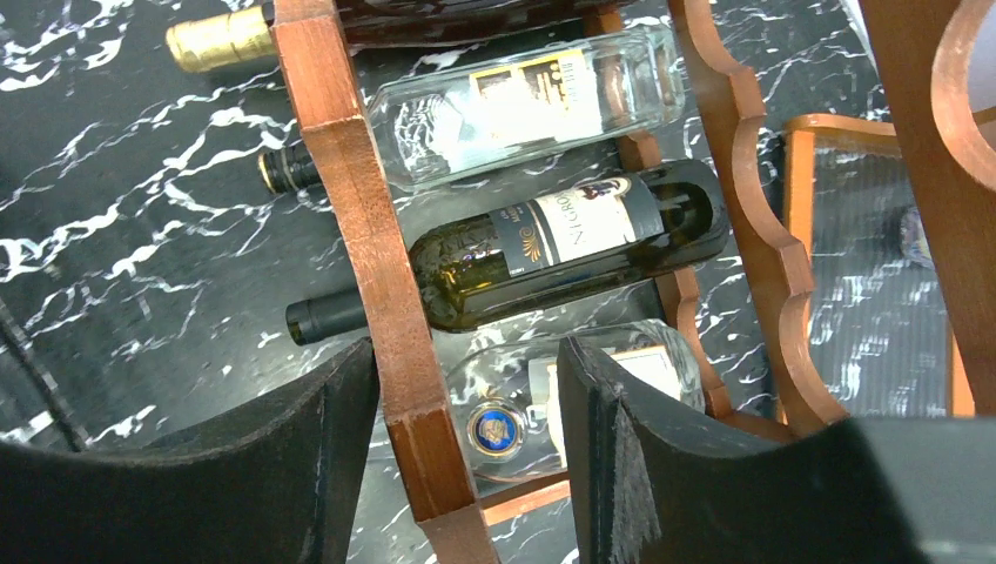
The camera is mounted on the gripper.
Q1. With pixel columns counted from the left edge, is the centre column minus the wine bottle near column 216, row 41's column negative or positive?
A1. positive

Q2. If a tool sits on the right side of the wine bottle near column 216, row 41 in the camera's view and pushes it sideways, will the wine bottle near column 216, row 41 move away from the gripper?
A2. yes

